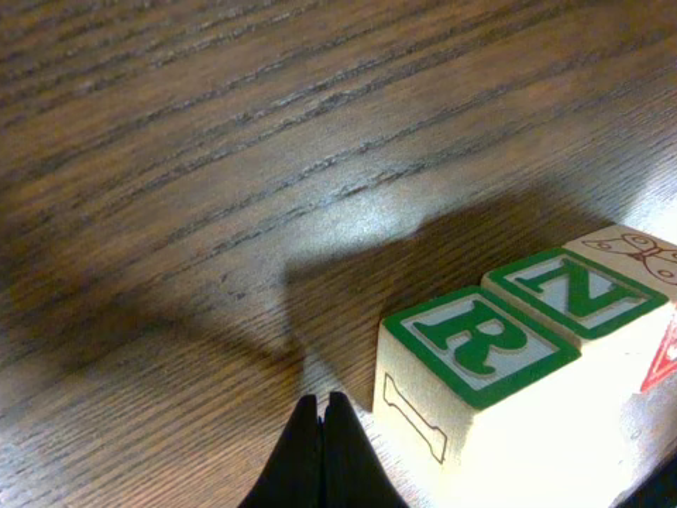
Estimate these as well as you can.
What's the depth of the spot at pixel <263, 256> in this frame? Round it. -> 8 cm
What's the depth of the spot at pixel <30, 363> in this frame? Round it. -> 7 cm
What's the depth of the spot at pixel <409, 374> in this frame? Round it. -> 9 cm
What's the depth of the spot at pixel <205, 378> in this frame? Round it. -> 8 cm
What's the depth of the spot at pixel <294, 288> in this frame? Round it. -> 8 cm
